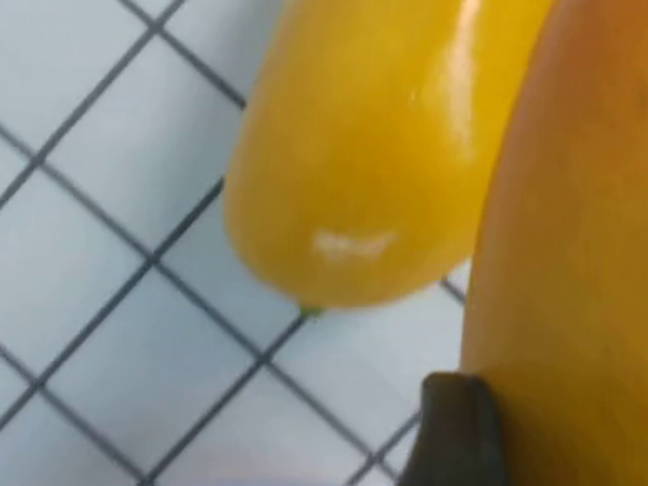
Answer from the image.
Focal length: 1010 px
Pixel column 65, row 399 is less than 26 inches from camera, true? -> yes
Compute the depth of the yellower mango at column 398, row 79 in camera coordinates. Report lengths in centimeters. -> 19.8 centimeters
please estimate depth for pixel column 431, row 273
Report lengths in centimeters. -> 22.0 centimeters
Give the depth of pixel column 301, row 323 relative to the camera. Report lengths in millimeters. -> 266 millimeters
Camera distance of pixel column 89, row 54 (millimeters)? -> 270 millimeters
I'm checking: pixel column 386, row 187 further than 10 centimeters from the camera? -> yes
